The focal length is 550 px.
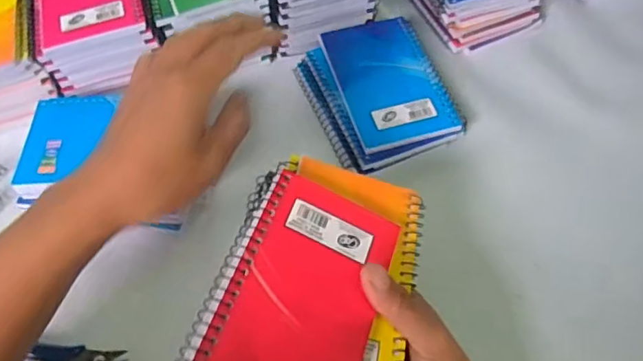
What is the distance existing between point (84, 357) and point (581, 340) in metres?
0.330

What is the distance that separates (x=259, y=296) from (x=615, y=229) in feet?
0.933

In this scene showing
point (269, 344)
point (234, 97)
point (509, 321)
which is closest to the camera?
point (269, 344)

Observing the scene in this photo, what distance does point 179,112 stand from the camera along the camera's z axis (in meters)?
0.281

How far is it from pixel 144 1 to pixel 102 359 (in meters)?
0.270

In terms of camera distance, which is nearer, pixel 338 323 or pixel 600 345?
pixel 338 323

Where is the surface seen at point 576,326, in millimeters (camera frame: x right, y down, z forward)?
(169, 96, 384)

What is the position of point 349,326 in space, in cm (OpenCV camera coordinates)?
(1.4, 7.6, 30.0)

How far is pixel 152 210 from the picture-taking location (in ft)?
0.924

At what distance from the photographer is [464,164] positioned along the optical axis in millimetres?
438

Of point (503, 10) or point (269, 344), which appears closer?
point (269, 344)

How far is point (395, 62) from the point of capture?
18.60 inches

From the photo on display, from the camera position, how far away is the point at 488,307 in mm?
380

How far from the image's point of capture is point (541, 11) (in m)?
0.513

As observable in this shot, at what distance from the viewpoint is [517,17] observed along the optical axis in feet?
1.640

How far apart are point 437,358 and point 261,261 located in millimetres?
106

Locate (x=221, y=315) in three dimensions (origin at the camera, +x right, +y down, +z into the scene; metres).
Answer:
(-0.050, 0.067, 0.279)

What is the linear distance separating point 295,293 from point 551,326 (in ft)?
0.623

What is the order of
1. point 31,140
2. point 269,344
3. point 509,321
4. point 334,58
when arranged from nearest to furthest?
point 269,344
point 509,321
point 31,140
point 334,58

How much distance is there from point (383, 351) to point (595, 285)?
0.180 metres

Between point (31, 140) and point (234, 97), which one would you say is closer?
point (234, 97)

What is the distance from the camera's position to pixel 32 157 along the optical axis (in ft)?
1.347

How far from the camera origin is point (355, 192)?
34.6 centimetres
